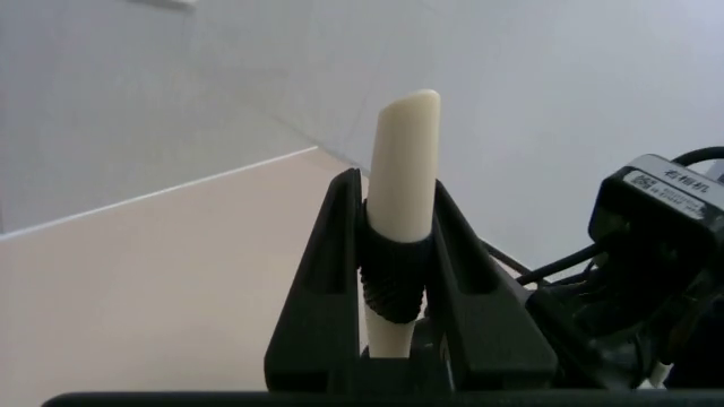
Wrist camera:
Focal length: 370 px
Operator: what is distance of the spot at pixel (102, 110) to the camera
A: 41.5 cm B: 63.7 cm
Robot: A
Operator: For the spot at pixel (244, 335) and the spot at pixel (51, 92), how much farther from the camera is the first?
A: 2.9 cm B: 6.4 cm C: 4.3 cm D: 9.4 cm
Robot: D
Operator: distance from camera to the spot at pixel (136, 365)?
A: 15.4 cm B: 38.4 cm C: 24.3 cm D: 9.7 cm
Robot: B
Operator: nearer the camera? the spot at pixel (166, 375) or the spot at pixel (187, 46)
A: the spot at pixel (187, 46) B: the spot at pixel (166, 375)
Robot: B
Operator: From this vantage point, how far off is the spot at pixel (134, 127)?
A: 171.9 cm B: 46.2 cm C: 89.1 cm
Robot: B
Operator: Estimate, in the real 3D scene, the distance from the spot at pixel (136, 365) to the spot at pixel (51, 92).
A: 56.2 cm B: 14.9 cm C: 7.7 cm D: 29.0 cm
Robot: D
Operator: Report the point-to-point distance between the spot at pixel (102, 110) and the spot at pixel (244, 335).
A: 17.6 cm B: 31.0 cm C: 54.6 cm
Robot: B
